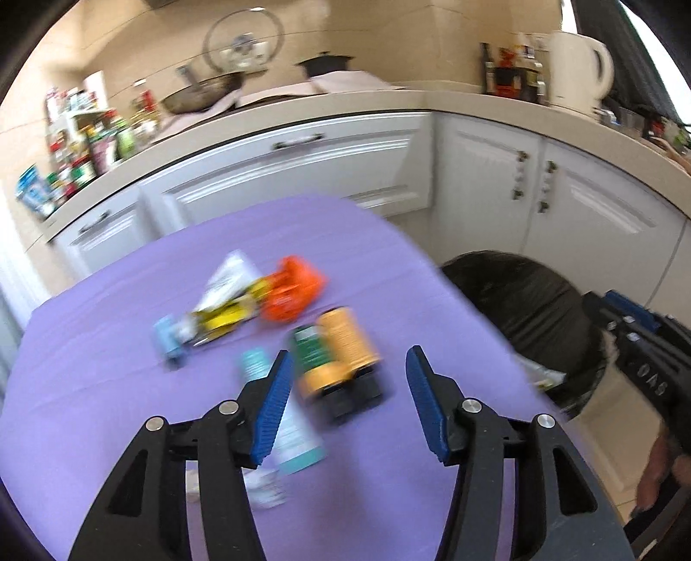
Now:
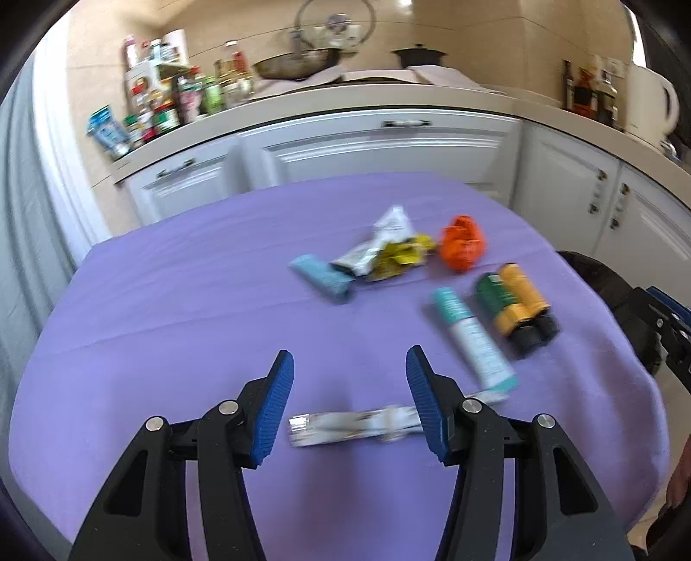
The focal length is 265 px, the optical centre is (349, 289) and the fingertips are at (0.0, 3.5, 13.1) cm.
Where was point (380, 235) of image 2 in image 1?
[208, 294]
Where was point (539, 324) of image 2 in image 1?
[354, 388]
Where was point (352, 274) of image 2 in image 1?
[181, 340]
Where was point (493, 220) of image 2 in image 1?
[356, 243]
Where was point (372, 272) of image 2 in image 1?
[197, 336]
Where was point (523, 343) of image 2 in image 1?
[333, 411]
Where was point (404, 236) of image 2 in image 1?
[235, 289]
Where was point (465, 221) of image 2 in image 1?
[291, 263]
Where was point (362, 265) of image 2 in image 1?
[189, 329]
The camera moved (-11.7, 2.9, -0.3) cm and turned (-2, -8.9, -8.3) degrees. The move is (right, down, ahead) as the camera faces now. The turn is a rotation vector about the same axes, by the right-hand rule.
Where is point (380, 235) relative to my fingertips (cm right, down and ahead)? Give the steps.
Match in image 1: (208, 294)
Lens distortion: too large to triangulate
Depth by eye ≈ 22.8 cm
Right of the camera ≈ 2.7 cm
Down from the camera ≈ -4.8 cm
Offset = (right, down, depth) − fingertips = (2.7, -4.8, 22.8) − (0.0, 3.5, 13.1) = (2.7, -8.3, 9.7) cm
If I closed now, would that point be between the fingertips? no
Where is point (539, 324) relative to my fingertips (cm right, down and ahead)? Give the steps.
Match in image 1: (354, 388)
Lens distortion: too large to triangulate
Depth by eye ≈ 15.1 cm
Right of the camera ≈ 13.5 cm
Down from the camera ≈ 2.5 cm
Offset = (right, down, depth) − fingertips = (13.5, 2.5, 15.1) − (0.0, 3.5, 13.1) = (13.5, -1.0, 2.0) cm
If I closed now, would that point be between the fingertips? no
